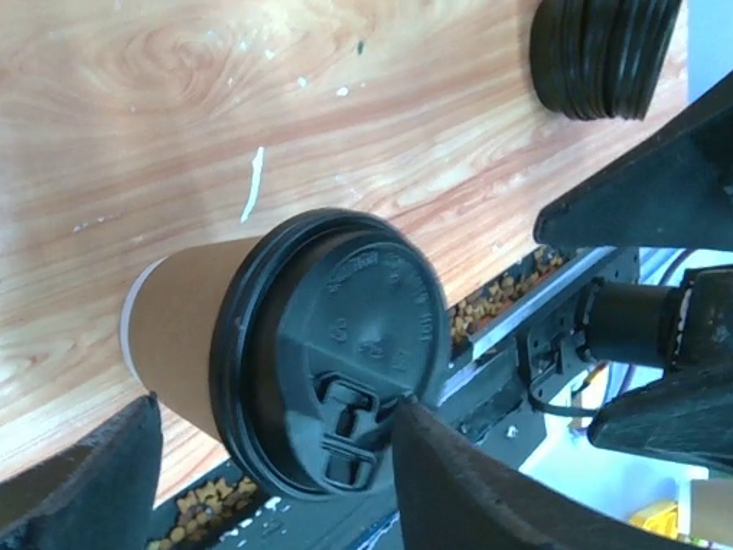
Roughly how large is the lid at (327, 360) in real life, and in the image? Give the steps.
Real span: about 8.4 cm
Endpoints: (300, 498), (357, 213)
Span in pixels = sqrt((357 - 300)^2 + (498 - 213)^2) = 291 px
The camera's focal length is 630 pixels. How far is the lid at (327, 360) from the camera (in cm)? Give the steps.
Distance from the camera = focal length * real span / span in pixels = 630 * 8.4 / 291 = 18.2 cm
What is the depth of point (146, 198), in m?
0.240
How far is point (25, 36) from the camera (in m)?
0.203
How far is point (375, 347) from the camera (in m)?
0.186
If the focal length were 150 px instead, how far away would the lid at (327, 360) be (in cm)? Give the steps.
Distance from the camera = focal length * real span / span in pixels = 150 * 8.4 / 291 = 4.3 cm
